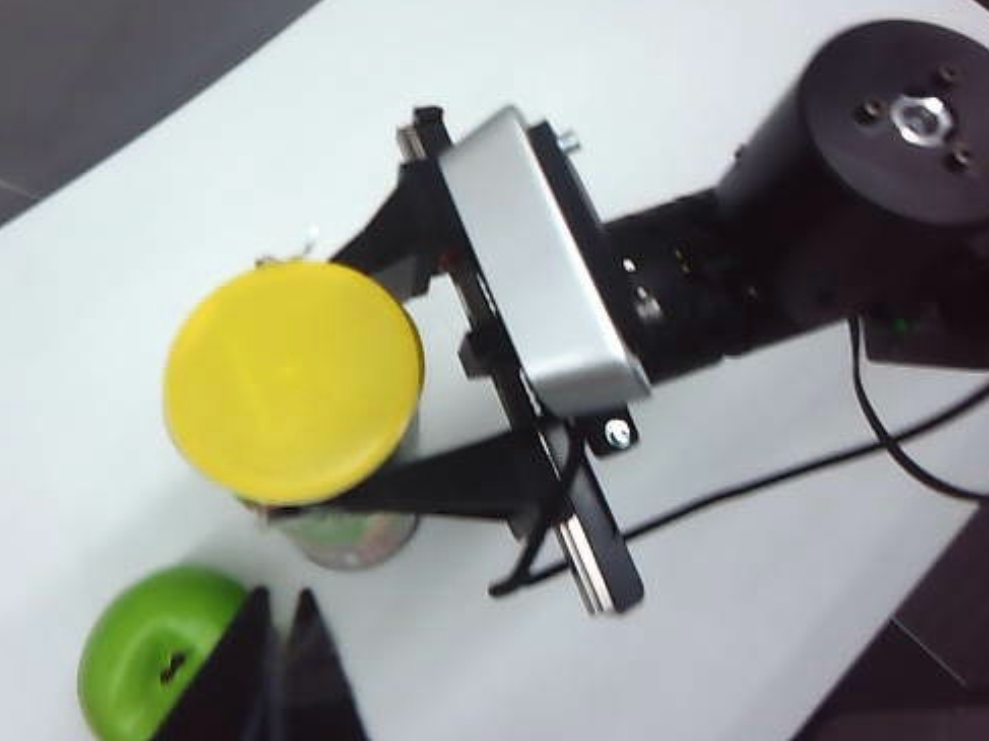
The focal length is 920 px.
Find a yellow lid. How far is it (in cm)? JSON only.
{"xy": [295, 370], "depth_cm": 26.0}
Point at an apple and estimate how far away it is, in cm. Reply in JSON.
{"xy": [159, 630], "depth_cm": 36.7}
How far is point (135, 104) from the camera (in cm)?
110.6
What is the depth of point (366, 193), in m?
0.509
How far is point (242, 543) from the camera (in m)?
0.441
